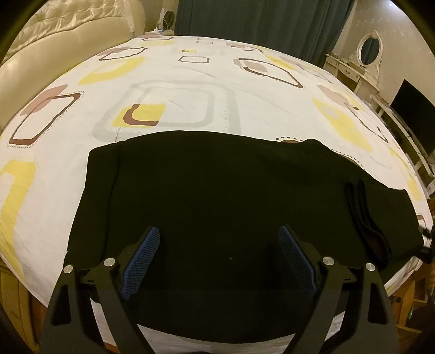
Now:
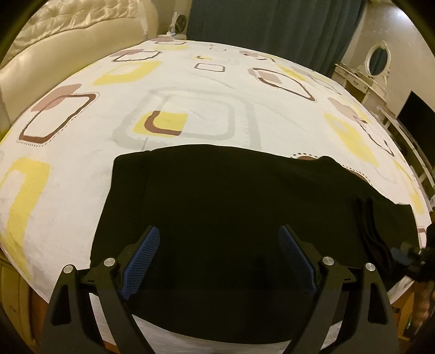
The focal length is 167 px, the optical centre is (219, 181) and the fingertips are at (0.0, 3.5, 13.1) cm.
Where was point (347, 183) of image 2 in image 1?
[338, 167]
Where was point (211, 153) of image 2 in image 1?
[184, 139]
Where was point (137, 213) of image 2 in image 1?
[108, 201]
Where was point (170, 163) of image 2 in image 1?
[140, 151]
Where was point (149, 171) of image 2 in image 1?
[121, 159]
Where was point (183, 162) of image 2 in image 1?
[153, 148]
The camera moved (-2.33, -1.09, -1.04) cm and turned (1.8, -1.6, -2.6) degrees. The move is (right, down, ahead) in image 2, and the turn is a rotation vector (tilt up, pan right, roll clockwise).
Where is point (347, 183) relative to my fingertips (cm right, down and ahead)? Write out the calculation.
Match in image 1: (338, 167)
Lens distortion: too large to triangulate
Depth by eye ≈ 20.9 cm
Right of the camera ≈ 20.6 cm
Down from the camera ≈ 0.4 cm
Offset = (right, down, depth) - fingertips = (20.6, 0.4, 20.9) - (0.0, 3.5, 13.1) = (20.6, -3.1, 7.8) cm
Between the fingers? no
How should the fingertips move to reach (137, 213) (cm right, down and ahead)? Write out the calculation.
Match in image 1: (108, 201)
Lens distortion: too large to triangulate
Depth by eye ≈ 14.0 cm
Right of the camera ≈ -7.5 cm
Down from the camera ≈ 2.9 cm
Offset = (right, down, depth) - fingertips = (-7.5, 2.9, 14.0) - (0.0, 3.5, 13.1) = (-7.5, -0.6, 0.9) cm
Between the fingers? no
